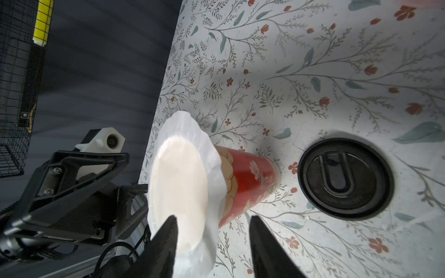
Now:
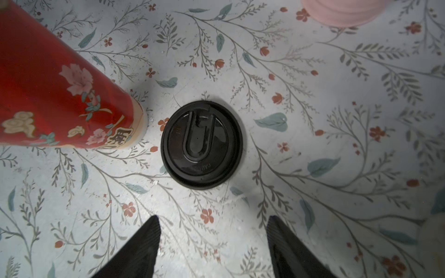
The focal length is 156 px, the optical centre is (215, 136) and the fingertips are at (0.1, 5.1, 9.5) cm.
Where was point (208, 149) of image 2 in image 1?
[353, 183]
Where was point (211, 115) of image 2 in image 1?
[342, 153]
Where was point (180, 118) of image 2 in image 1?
[312, 162]
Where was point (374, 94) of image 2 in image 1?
out of view
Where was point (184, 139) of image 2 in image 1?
[323, 179]
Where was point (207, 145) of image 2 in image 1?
[350, 180]
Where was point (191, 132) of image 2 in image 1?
[328, 172]
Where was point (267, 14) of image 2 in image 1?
[357, 36]
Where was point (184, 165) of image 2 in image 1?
[333, 201]
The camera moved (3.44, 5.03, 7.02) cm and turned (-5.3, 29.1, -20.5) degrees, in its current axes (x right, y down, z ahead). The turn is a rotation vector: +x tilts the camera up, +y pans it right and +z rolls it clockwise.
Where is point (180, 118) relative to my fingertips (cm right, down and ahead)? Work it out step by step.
Same point in image 1: (312, 162)
Lens distortion: small, but non-square pixels can throw off triangulation
Estimated depth ≈ 16.6 cm
Right of the camera = (x − centre x) × depth / focal length = (180 − 215) × 16.6 / 156 = -3.7 cm
Down from the camera = (y − centre y) × depth / focal length = (118 − 136) × 16.6 / 156 = -1.9 cm
Offset = (right, down, depth) − fingertips = (-3.7, -1.9, 16.6) − (0.1, 5.1, 9.5) = (-3.8, -7.0, 7.1) cm
Would the fingertips close on that exact spot? no
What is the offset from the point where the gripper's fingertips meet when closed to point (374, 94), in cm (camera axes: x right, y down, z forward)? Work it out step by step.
Same point in image 1: out of view, so can't triangulate
Estimated depth ≈ 16.0 cm
Right of the camera ≈ 16.4 cm
Down from the camera ≈ -4.0 cm
Offset = (right, down, depth) − fingertips = (16.4, -4.0, 16.0) − (0.1, 5.1, 9.5) = (16.3, -9.1, 6.5) cm
Would the fingertips close on that exact spot? no
